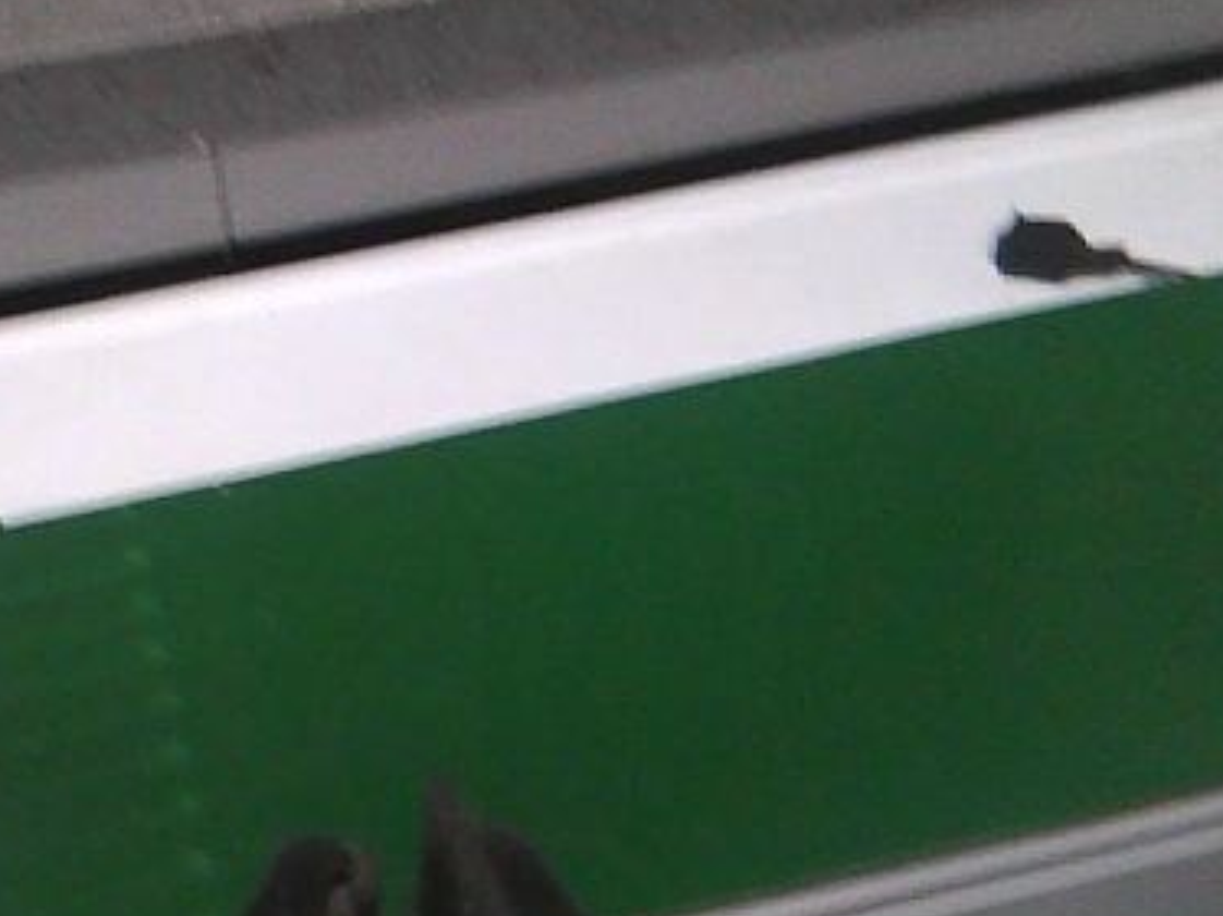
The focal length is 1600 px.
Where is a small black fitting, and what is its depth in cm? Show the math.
Position in the image: (1041, 253)
Opposite edges: (996, 244), (1182, 265)
Size in pixels = sqrt((1182 - 996)^2 + (265 - 244)^2) = 187 px
True size ≈ 6.6 cm
Depth = focal length * true size / size in pixels = 1600 * 6.6 / 187 = 56.5 cm
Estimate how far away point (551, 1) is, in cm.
53.2
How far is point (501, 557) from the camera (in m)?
0.397
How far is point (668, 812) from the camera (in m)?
0.346
